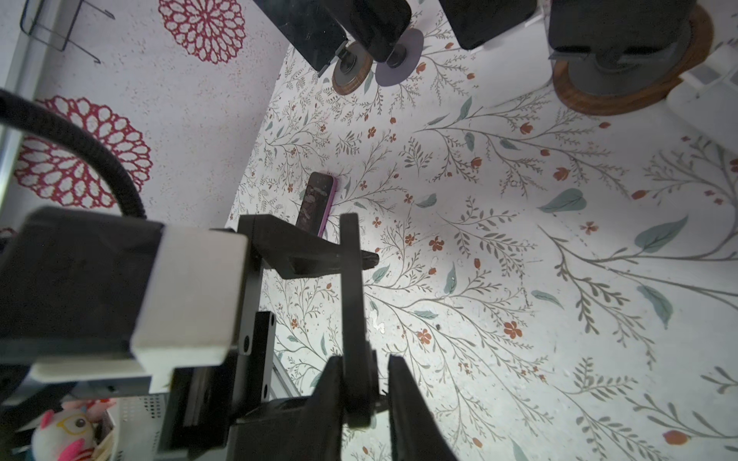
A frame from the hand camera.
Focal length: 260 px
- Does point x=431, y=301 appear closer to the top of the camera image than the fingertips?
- Yes.
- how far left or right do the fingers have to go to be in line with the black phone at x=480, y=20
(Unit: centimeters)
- 11.5 centimeters to the right.
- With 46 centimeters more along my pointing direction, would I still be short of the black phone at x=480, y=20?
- No.
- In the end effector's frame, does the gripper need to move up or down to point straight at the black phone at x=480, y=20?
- Up.
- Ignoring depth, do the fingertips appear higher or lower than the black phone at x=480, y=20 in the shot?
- Lower.
